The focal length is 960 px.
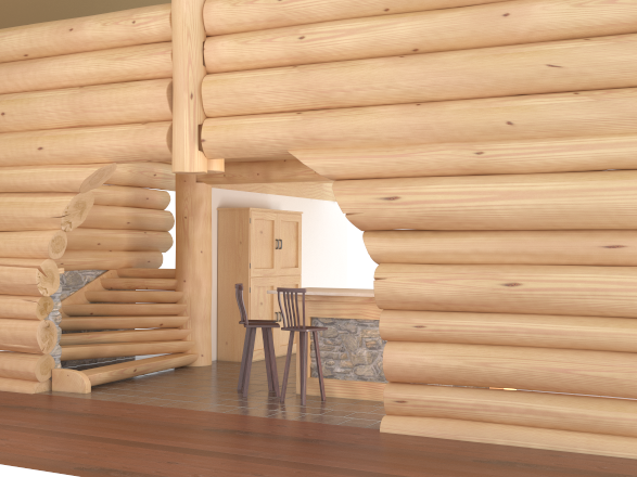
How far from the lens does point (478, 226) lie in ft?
29.9

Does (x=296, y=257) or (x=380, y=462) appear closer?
(x=380, y=462)

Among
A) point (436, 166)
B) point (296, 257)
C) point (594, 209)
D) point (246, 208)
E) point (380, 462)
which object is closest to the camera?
point (380, 462)

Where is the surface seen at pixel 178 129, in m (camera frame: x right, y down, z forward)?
(-1.52, -1.18, 10.38)

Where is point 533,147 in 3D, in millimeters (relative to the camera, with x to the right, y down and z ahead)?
(1932, -816, 8881)

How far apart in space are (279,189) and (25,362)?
6.72 m

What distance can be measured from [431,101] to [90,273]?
6952 mm

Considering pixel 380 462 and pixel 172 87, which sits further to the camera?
pixel 172 87

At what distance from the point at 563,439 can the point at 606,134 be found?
270 cm

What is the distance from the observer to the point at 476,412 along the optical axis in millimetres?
9022

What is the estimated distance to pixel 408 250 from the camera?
942cm

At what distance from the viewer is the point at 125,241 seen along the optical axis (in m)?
14.9

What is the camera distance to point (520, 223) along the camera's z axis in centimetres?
891

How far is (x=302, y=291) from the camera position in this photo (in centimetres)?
1085

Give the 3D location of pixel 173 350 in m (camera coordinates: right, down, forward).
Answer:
(-2.13, 1.64, 13.93)

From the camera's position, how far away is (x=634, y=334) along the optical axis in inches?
333

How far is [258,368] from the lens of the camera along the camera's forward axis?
1417 centimetres

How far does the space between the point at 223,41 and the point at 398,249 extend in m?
3.00

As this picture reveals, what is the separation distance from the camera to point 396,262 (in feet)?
31.3

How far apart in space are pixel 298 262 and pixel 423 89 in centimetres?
740

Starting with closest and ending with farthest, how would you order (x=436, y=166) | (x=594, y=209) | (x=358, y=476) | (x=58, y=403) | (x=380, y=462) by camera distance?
(x=358, y=476) < (x=380, y=462) < (x=594, y=209) < (x=436, y=166) < (x=58, y=403)

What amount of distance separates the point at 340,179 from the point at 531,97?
204 centimetres

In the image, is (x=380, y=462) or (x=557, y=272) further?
(x=557, y=272)
